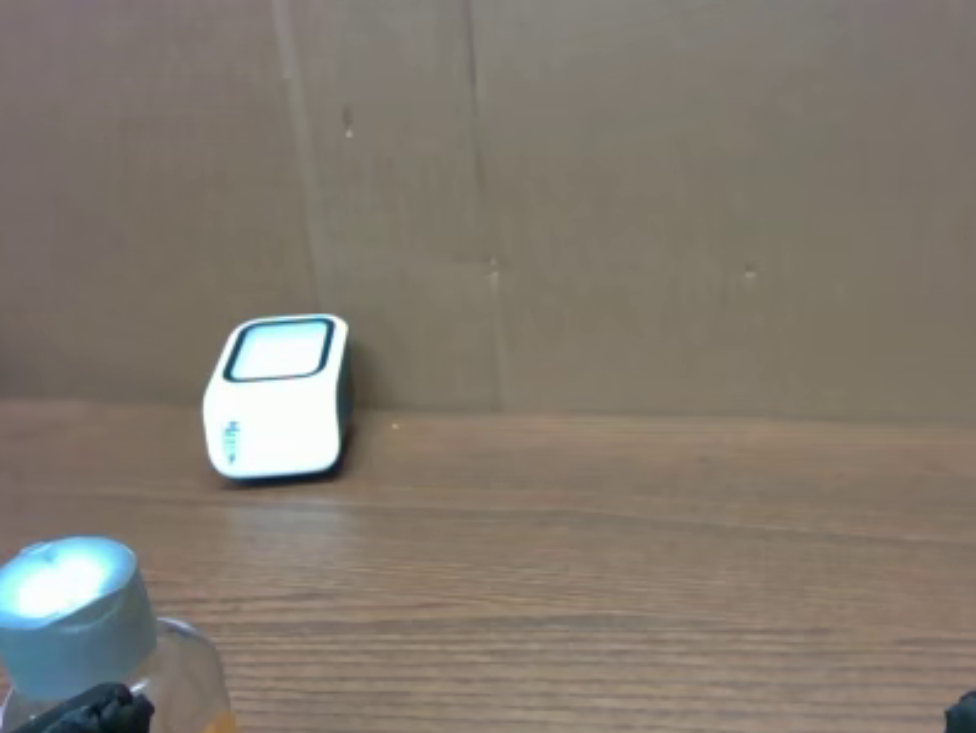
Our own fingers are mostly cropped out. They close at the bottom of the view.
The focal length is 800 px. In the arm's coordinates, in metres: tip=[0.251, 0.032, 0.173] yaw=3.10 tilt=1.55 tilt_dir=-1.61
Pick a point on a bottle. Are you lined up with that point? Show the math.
Bottle: at (82, 636)
Where the gripper would land if lowered vertically: below the image
Error right in the image ≈ -0.104 m
Error up in the image ≈ 0.061 m
Image right, in the arm's axes = (cos(yaw), sin(yaw)) = (cos(3.10), sin(3.10)) = (-0.999, 0.042)
Image up, in the arm's axes = (-sin(yaw), cos(yaw)) = (-0.042, -0.999)
Move = error right × image right + error up × image up = -0.104 × (-0.999, 0.042) + 0.061 × (-0.042, -0.999) = (0.101, -0.065) m
Goal = tip + move = (0.251, 0.032) + (0.101, -0.065) = (0.352, -0.033) m
Distance to move = √(0.101² + (-0.065)²) = 0.120 m
Lined up (within 0.02 m)? 0.120 ≥ 0.02, so no
